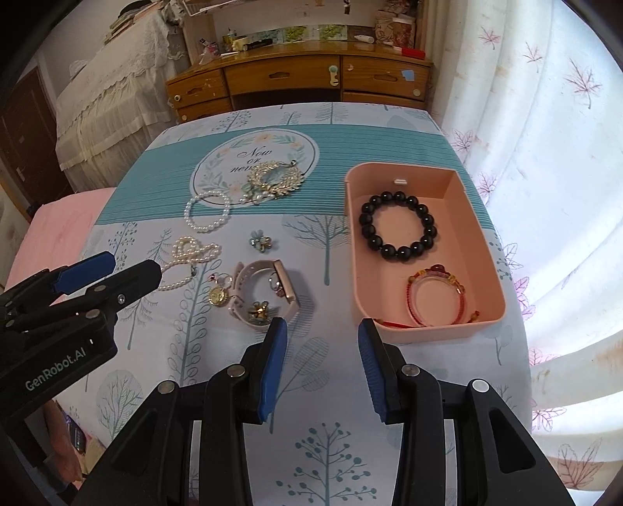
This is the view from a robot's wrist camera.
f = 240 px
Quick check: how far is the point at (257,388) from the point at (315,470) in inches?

Measured in 3D, the distance from the point at (257,388) to the point at (315,470) is 5.4 in.

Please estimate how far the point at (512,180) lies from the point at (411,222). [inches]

The vector from the point at (512,180) to the point at (411,222) has a length of 9.2 in.

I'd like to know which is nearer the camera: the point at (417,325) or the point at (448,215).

Between the point at (417,325) and the point at (448,215), the one that comes first in depth is the point at (417,325).

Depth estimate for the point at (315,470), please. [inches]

The depth at the point at (315,470) is 5.4 in.

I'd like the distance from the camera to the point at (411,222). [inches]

The distance from the camera to the point at (411,222) is 9.8 in.

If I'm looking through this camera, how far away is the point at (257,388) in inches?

From the lens, the point at (257,388) is about 2.8 in away.

